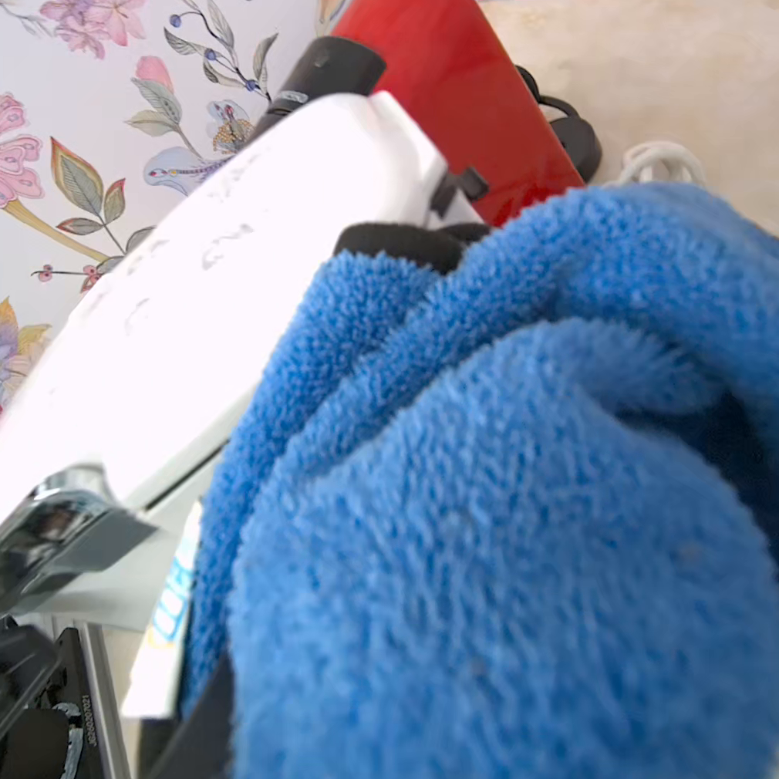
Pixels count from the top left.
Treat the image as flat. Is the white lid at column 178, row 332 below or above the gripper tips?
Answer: above
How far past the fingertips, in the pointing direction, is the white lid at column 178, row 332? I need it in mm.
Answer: 48
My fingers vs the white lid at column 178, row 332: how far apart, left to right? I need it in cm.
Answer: 4.4 to the left
